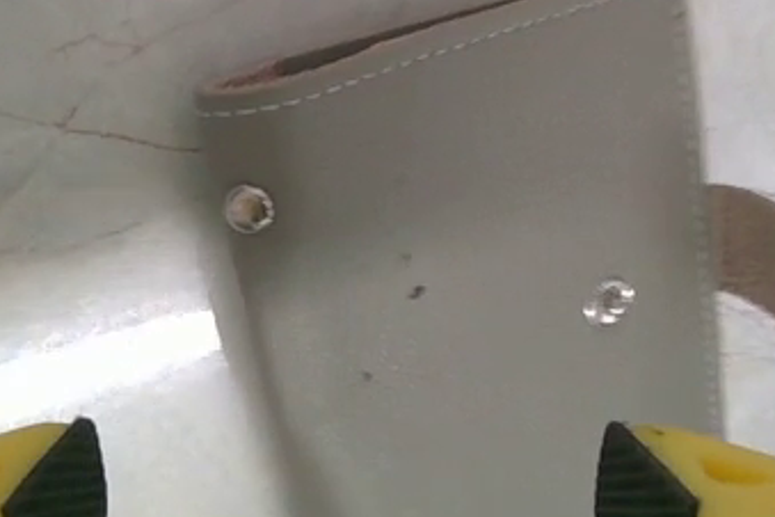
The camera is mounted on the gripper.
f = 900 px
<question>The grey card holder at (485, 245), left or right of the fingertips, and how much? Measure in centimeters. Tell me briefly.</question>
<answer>2.0 cm to the right to line up with the grey card holder at (485, 245).</answer>
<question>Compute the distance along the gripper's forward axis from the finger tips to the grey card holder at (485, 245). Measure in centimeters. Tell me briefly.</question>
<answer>4.4 cm along the approach axis.</answer>
